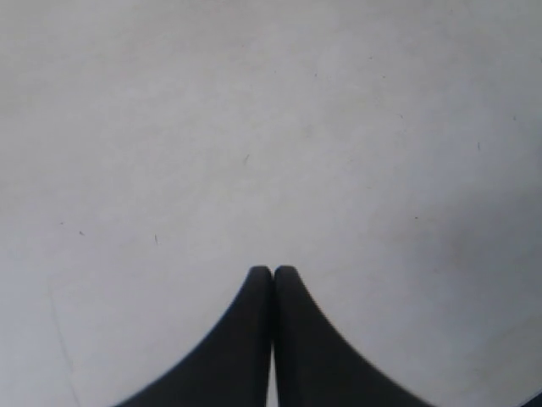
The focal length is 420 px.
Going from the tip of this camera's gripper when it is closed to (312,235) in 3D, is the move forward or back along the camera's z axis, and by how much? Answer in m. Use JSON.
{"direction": "forward", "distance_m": 0.172}

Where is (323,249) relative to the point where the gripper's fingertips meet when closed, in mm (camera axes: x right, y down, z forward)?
(35, 13, 170)

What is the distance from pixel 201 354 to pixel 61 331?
0.234 m

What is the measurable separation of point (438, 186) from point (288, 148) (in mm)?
113

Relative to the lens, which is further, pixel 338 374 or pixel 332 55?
pixel 332 55

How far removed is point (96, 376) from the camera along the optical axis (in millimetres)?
260

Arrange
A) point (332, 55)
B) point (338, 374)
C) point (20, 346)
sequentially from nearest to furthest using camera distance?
point (338, 374)
point (20, 346)
point (332, 55)

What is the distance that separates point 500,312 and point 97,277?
10.69 inches

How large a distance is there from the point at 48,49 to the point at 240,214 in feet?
0.624

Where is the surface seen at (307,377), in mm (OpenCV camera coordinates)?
(6, 30, 66)

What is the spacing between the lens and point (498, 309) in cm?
28.8

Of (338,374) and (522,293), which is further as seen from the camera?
(522,293)

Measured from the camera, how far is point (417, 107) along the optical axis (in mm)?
323

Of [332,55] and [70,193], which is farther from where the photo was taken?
[332,55]

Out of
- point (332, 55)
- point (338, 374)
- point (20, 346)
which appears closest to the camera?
point (338, 374)

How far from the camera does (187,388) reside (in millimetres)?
62

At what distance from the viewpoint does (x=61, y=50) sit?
315 millimetres

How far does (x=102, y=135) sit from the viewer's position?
11.82 inches

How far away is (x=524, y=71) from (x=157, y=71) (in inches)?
11.42

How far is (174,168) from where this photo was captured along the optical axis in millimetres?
298

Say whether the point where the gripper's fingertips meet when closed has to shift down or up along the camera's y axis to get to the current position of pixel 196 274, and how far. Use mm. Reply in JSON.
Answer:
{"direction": "down", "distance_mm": 28}

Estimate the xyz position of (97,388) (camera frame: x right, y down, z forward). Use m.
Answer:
(-0.105, 0.125, 0.258)

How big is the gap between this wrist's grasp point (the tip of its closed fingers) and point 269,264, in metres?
0.167

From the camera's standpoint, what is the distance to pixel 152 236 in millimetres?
284

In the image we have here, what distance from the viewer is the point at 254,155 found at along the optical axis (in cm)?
30.4

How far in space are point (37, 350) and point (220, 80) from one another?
0.218 meters

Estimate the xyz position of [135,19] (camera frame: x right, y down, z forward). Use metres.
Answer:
(-0.104, -0.128, 0.326)
